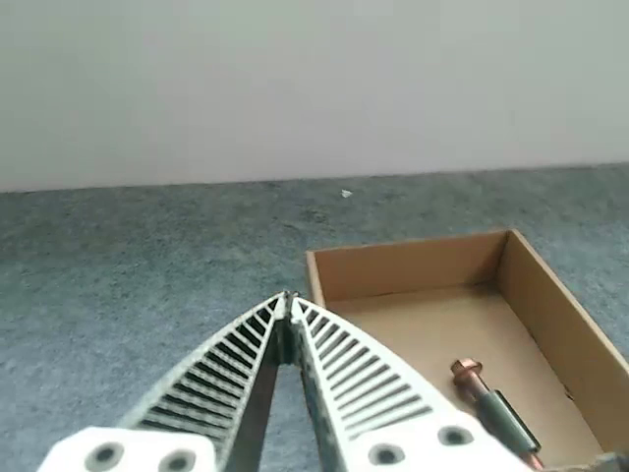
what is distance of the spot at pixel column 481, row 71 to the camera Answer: 0.411 m.
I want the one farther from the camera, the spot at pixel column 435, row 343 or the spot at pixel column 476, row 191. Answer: The spot at pixel column 476, row 191.
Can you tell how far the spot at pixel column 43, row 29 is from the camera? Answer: 0.369 m.
